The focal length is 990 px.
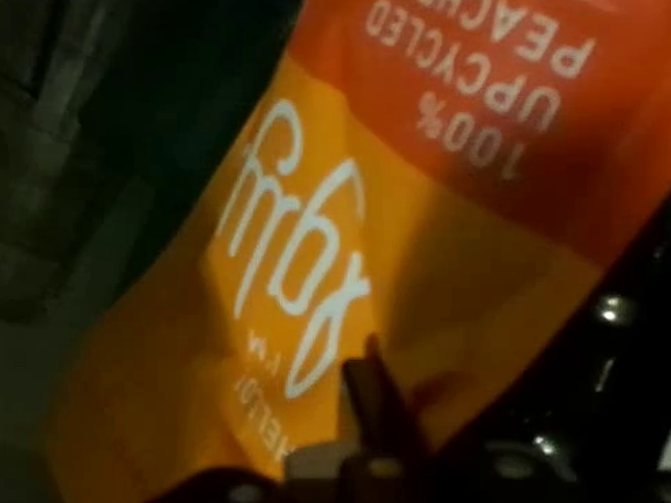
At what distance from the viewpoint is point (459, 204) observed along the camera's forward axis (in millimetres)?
158

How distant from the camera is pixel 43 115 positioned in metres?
0.392

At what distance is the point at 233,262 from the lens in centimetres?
18.9

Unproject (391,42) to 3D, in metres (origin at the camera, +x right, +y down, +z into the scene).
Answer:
(0.008, -0.033, 0.164)

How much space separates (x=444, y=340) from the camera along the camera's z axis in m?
0.160

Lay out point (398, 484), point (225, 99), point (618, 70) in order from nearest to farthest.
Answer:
point (398, 484) < point (618, 70) < point (225, 99)

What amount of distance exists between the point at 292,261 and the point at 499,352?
41 millimetres

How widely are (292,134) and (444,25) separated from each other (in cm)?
3.5

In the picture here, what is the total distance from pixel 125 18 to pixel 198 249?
0.615 ft

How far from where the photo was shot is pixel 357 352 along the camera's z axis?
16.8cm

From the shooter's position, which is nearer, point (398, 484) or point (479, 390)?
point (398, 484)

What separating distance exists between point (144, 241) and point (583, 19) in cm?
31.5

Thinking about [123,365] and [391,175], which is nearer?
[391,175]

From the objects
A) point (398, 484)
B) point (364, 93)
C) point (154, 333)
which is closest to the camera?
point (398, 484)

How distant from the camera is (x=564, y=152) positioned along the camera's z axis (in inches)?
5.98

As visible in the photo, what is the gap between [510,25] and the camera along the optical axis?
153mm

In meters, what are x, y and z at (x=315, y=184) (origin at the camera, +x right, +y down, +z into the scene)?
(-0.004, -0.012, 0.176)

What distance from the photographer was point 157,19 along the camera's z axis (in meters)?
0.348

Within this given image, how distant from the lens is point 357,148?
16.9cm

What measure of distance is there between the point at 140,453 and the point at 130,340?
0.081 feet

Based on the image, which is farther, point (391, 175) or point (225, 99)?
point (225, 99)

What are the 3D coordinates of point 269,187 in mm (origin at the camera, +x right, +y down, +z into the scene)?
(-12, -12, 184)

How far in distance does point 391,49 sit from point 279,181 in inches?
1.29
